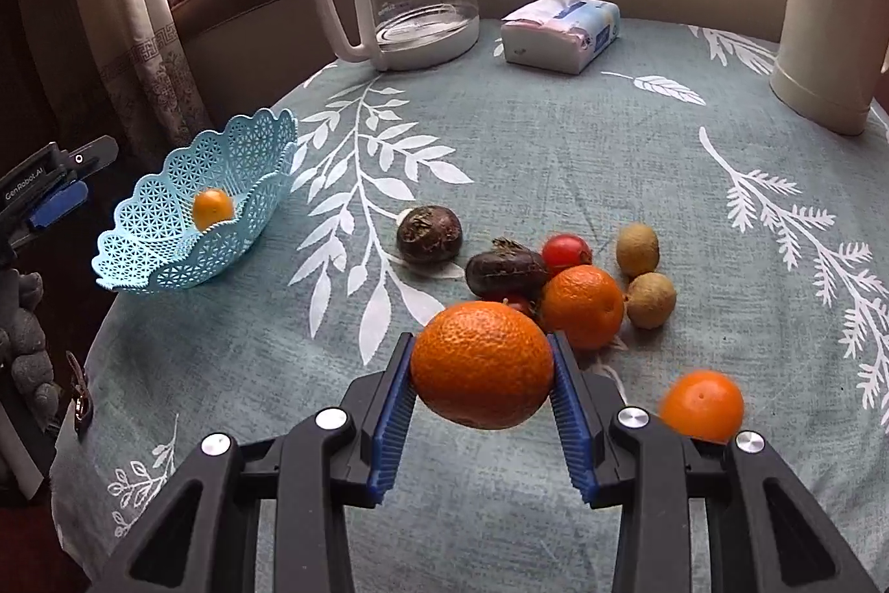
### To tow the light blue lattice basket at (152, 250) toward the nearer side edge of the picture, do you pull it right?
no

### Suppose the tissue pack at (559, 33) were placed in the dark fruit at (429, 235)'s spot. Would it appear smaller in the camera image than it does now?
no

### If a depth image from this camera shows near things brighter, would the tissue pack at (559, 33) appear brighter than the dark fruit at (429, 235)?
no

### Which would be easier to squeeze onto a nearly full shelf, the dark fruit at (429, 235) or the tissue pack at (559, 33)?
the dark fruit

